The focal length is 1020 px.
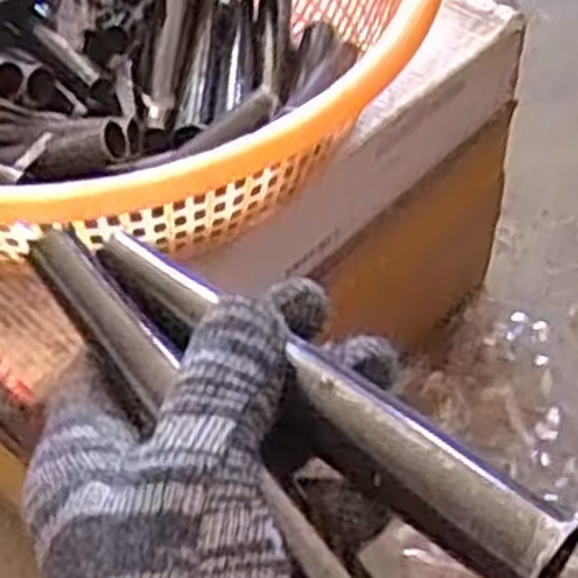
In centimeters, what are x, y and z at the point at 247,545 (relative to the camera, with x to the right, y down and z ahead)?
(-0.9, 5.5, 21.5)

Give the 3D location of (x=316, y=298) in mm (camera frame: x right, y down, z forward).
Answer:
(8, 3, 288)

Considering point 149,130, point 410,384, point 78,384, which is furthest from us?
point 410,384

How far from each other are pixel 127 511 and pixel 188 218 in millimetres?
321

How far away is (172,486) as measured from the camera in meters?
0.218

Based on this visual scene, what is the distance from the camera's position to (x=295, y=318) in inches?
11.26

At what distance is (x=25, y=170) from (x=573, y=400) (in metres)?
0.510

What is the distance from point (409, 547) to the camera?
723 millimetres

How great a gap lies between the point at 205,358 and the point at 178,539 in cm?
4.9

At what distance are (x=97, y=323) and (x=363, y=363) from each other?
7.2 centimetres

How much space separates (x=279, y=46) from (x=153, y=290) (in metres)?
0.424

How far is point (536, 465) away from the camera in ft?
2.710

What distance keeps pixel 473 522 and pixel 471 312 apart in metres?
0.687

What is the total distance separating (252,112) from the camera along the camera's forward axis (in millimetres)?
566

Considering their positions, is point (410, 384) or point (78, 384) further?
point (410, 384)

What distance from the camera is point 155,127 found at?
23.98 inches

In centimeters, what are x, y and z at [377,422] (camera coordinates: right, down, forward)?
(2.1, 3.2, 24.5)

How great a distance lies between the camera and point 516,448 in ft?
2.733

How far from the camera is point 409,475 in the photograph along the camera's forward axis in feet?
0.788

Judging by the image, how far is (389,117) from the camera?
682 millimetres

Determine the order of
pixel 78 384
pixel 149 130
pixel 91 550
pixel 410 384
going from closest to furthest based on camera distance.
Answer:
1. pixel 91 550
2. pixel 78 384
3. pixel 149 130
4. pixel 410 384
